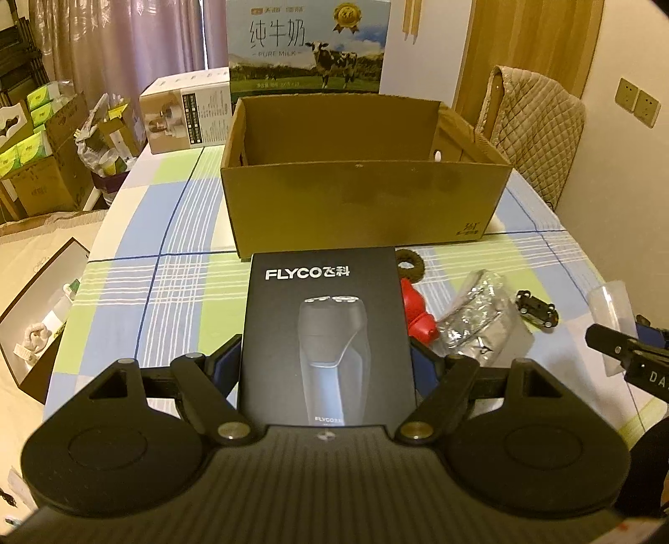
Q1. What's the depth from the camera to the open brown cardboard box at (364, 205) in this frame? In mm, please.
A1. 333

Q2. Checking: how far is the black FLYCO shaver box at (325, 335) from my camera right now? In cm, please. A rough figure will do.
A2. 13

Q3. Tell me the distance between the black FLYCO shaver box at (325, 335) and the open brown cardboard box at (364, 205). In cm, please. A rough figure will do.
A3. 22

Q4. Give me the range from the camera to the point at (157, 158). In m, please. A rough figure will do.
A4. 0.53

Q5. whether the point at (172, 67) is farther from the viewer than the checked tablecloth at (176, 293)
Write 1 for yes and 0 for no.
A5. 1

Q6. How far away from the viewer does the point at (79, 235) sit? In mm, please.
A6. 764

